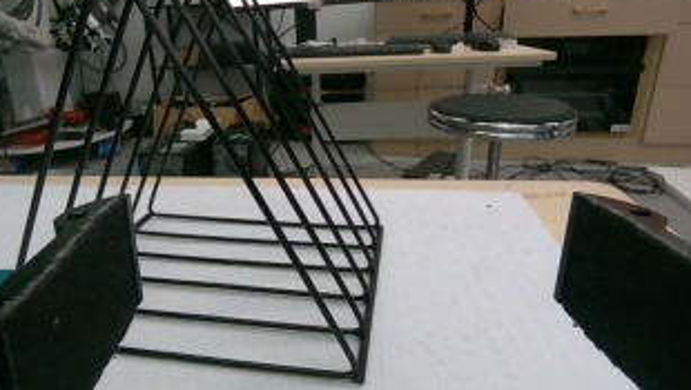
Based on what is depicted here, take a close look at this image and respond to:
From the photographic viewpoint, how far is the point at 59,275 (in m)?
0.065

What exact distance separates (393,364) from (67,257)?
0.629 feet

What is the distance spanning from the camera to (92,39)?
8.883 ft

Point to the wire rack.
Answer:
(255, 186)

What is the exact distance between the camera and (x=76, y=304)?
0.228ft

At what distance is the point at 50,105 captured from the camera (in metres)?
2.743

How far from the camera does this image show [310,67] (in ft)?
4.650

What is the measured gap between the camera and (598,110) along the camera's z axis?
2.528m

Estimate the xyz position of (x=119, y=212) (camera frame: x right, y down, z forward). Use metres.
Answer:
(-0.042, 0.003, 0.087)

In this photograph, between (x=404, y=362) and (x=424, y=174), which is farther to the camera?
(x=424, y=174)

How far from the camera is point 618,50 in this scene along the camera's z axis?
240.9cm

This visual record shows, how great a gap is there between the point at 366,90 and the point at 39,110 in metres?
1.904

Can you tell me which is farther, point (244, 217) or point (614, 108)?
point (614, 108)

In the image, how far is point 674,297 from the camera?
7.5 centimetres

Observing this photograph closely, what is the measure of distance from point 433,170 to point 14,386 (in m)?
2.326

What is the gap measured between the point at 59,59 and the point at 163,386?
321.3cm

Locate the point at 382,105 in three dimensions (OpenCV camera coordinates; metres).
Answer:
(0.139, -0.348, 1.919)

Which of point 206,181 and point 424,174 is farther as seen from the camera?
point 424,174
